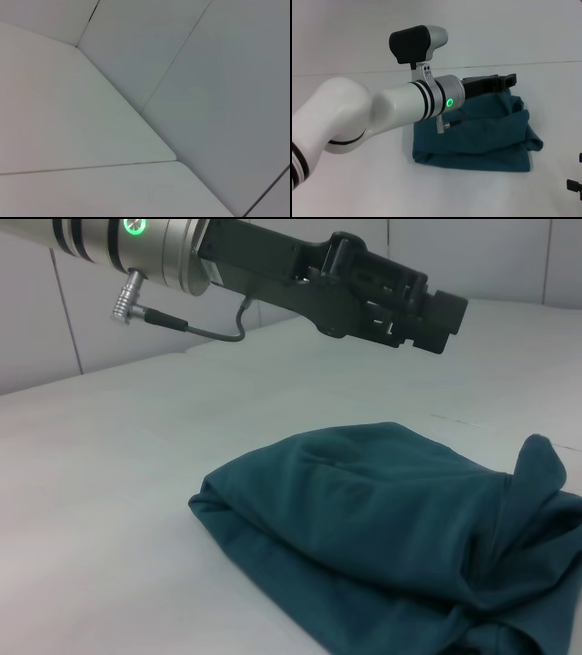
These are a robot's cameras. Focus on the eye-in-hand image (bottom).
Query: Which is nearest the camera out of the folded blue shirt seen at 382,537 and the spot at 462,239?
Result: The folded blue shirt seen at 382,537 is closest.
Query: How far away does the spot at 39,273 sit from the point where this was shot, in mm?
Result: Somewhere near 853 millimeters.
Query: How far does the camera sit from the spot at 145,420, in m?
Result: Maybe 0.698 meters.
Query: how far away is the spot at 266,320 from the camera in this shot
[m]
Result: Depth: 1.174 meters.
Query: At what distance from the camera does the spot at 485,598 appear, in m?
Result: 0.314 meters, roughly.
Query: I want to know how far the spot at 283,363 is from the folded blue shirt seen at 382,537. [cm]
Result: About 58.7 centimeters apart.
